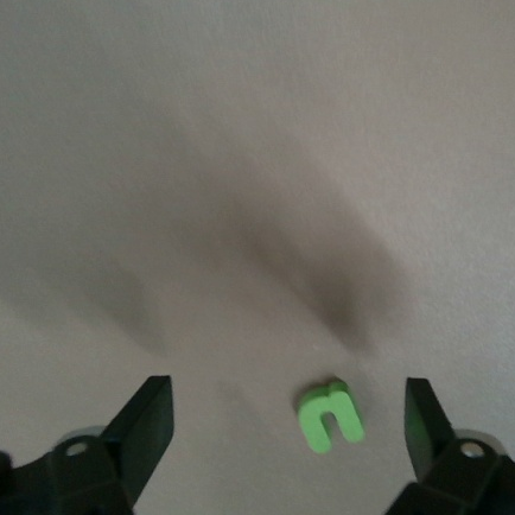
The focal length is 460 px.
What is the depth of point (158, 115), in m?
0.17
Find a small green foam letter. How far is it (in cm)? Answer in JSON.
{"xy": [332, 399], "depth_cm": 17.8}
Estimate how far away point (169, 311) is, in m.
0.18
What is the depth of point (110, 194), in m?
0.17
